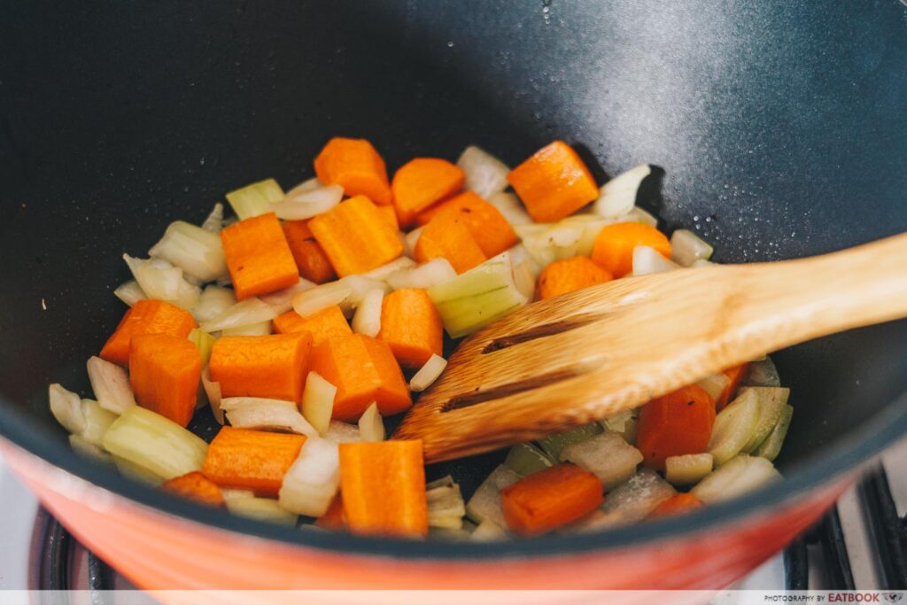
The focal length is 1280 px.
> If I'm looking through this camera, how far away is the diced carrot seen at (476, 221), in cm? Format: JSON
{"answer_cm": 37.6}
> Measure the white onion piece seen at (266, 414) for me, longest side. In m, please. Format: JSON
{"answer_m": 0.026}
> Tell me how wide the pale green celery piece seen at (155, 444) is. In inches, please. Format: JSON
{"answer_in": 0.5}
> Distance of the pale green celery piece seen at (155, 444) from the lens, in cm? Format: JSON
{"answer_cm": 31.0}
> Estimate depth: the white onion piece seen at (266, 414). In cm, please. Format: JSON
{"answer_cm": 32.7}
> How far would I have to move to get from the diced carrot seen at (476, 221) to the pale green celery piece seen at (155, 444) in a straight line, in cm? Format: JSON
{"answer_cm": 11.8}
